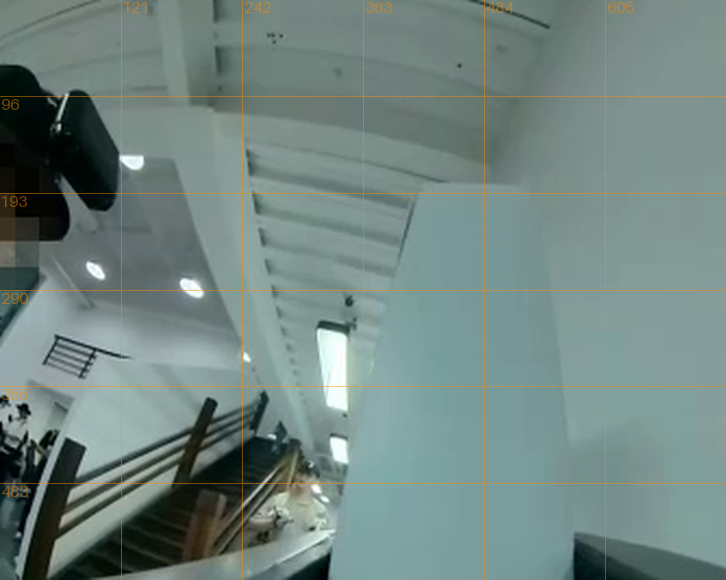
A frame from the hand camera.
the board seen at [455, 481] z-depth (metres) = 0.07
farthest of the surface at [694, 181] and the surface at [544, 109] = surface at [544, 109]
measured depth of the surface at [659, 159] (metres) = 0.23
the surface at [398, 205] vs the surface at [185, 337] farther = surface at [185, 337]
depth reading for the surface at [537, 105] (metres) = 0.79
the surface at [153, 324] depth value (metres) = 3.60
